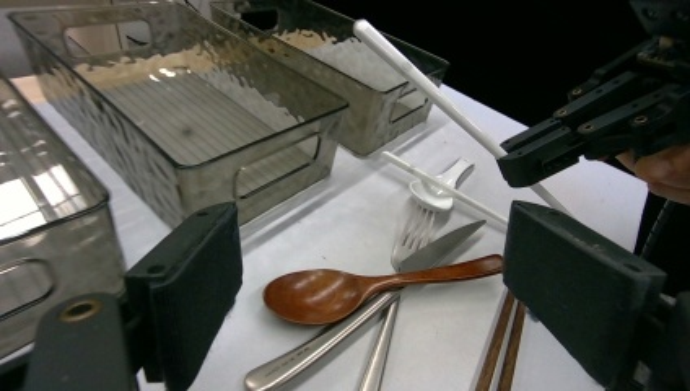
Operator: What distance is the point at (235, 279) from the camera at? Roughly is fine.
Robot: Around 0.09 m.
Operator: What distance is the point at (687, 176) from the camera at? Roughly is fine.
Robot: Around 0.19 m.
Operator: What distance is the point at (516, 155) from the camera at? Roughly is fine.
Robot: Around 0.20 m.
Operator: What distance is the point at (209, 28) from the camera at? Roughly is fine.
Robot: Around 0.38 m.
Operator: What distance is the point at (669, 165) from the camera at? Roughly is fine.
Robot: Around 0.19 m.
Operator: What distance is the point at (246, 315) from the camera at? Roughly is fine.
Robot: Around 0.22 m.
